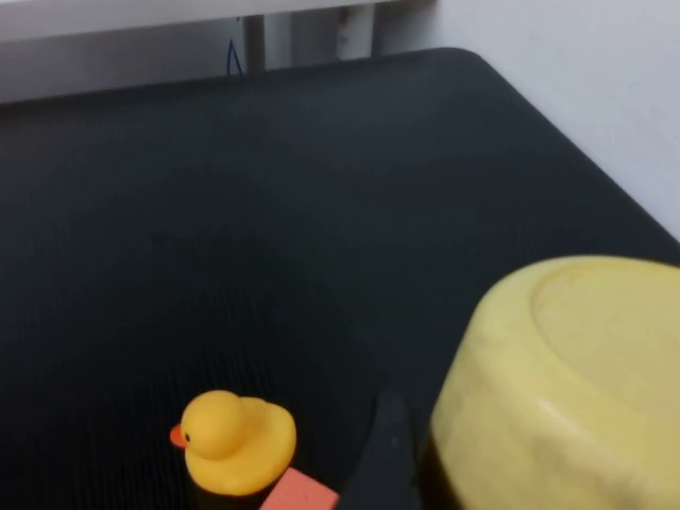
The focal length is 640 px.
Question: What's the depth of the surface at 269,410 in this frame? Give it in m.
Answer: About 0.309 metres.

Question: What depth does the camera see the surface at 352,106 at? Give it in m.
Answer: About 0.554 metres.

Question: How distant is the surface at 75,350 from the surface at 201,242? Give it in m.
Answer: About 0.105 metres.

